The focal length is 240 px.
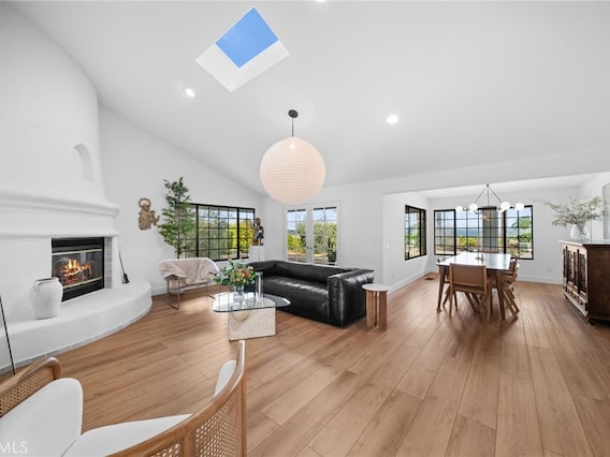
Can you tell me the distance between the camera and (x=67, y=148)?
3085mm

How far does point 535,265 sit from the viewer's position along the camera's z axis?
6.23m

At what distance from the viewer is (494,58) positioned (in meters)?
2.37

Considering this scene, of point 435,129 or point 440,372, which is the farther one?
point 435,129

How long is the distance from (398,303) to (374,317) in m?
1.34

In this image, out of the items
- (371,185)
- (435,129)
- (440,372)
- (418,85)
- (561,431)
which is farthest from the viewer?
(371,185)

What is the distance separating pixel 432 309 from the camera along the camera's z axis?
162 inches

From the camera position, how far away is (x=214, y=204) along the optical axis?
5.97 meters

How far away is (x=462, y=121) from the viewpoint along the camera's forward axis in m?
3.18

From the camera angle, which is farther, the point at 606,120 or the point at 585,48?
the point at 606,120

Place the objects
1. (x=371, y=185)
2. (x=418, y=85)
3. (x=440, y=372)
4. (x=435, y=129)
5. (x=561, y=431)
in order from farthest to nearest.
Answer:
(x=371, y=185) → (x=435, y=129) → (x=418, y=85) → (x=440, y=372) → (x=561, y=431)

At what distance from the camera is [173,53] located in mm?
2950

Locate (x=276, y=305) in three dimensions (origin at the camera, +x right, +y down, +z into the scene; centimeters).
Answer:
(-37, 96, 306)

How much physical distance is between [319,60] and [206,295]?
444 cm

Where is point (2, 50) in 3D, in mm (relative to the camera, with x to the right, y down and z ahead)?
(-3238, -1897, 2549)

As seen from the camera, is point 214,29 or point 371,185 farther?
point 371,185

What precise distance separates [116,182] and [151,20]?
118 inches

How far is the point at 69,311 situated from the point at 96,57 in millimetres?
3323

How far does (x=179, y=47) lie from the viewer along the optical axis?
2857 millimetres

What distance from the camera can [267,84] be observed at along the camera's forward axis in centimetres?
311

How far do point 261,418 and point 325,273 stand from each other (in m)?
2.61

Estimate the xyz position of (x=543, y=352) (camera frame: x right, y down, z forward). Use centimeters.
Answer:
(253, 132, 265)

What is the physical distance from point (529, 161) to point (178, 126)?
18.5ft
